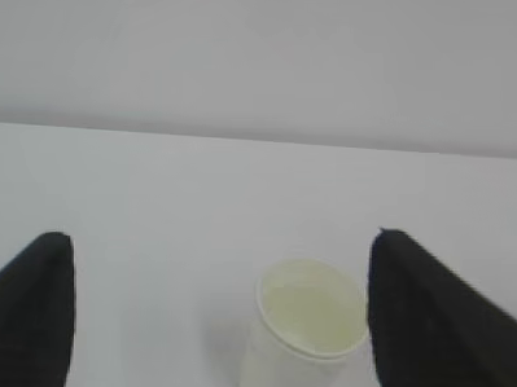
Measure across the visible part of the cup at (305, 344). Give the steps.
Real size ≈ 5.6 cm
Opposite edges: (250, 333), (349, 353)
Size in pixels = √((349 - 250)² + (353 - 333)²) = 101 px
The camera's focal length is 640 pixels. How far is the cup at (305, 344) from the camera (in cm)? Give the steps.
Depth = focal length · real size / size in pixels = 640 · 5.6 / 101 = 35.5 cm
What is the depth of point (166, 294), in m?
0.459
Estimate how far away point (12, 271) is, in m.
0.101
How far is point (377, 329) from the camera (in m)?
0.114
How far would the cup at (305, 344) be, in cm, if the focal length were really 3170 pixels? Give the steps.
Depth = focal length · real size / size in pixels = 3170 · 5.6 / 101 = 175.8 cm
